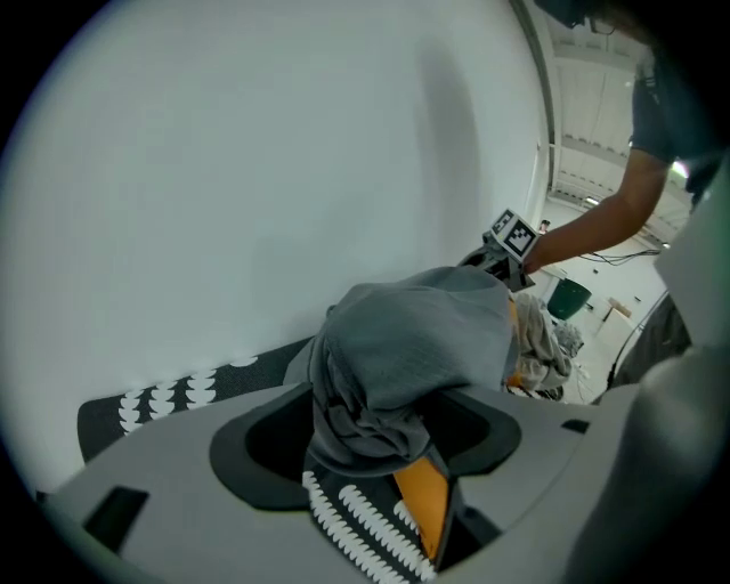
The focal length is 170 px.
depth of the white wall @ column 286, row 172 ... 22 cm.
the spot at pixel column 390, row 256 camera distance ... 39 cm.
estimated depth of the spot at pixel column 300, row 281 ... 30 cm.
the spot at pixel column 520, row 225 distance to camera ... 26 cm.
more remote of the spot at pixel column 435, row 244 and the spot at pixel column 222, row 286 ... The spot at pixel column 435, row 244.
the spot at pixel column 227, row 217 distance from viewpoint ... 20 cm.
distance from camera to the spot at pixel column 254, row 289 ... 26 cm.
